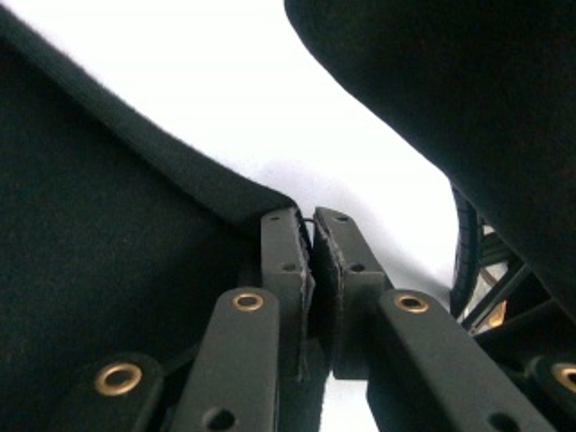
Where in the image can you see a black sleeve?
(503,92)

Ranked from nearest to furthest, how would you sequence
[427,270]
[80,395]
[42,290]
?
[80,395]
[42,290]
[427,270]

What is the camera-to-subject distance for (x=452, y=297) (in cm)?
22.6

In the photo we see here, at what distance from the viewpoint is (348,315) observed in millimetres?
79

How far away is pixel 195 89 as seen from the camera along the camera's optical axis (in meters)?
0.164

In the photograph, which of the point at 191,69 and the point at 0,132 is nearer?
the point at 0,132

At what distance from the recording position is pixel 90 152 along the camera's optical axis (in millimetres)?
111

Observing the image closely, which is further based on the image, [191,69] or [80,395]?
[191,69]

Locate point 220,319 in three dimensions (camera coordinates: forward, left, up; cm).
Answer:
(6.6, 1.1, -1.8)

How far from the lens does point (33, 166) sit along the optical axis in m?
0.112

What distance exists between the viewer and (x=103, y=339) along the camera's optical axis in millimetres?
94

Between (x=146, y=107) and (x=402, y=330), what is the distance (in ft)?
0.414

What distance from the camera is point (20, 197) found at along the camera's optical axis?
108 mm

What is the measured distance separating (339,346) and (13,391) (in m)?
0.088

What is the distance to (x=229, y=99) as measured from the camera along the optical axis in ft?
0.567

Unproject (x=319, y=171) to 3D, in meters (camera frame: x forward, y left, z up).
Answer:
(0.192, -0.015, 0.022)

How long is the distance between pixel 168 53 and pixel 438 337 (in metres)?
0.150
